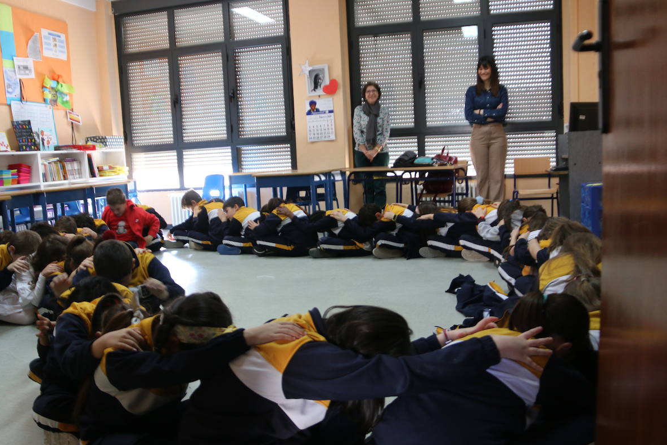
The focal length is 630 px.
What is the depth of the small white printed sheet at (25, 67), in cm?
727.3
